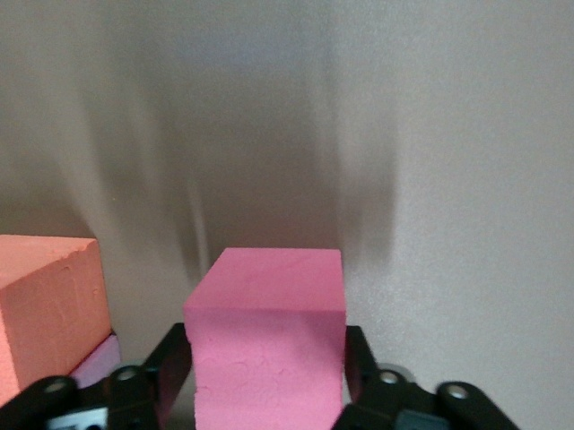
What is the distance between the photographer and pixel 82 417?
0.331ft

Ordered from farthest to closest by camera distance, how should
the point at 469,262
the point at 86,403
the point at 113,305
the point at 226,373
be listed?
the point at 113,305 > the point at 469,262 > the point at 226,373 > the point at 86,403

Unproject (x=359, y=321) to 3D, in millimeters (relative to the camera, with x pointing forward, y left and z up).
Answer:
(186, -37, -55)

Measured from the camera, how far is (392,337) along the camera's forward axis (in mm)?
186

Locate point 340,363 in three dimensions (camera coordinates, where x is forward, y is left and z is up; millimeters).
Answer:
(126, -18, -53)

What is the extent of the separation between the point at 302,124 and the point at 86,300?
0.14 meters

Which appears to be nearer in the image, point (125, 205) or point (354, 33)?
point (354, 33)

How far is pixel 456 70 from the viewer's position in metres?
0.15

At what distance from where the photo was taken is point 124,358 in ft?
0.69

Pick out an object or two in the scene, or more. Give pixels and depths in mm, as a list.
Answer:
- orange block (46,308): 155 mm
- red block (268,344): 124 mm

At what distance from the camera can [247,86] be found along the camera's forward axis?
161mm

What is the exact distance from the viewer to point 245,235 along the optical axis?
18.0cm

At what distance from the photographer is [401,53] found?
5.92 inches

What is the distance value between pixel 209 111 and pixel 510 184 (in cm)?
14.5

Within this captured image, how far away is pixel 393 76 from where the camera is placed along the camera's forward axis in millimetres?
153

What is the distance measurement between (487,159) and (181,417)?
227 millimetres

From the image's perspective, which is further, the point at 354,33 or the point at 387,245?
the point at 387,245

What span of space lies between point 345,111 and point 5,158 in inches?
7.07
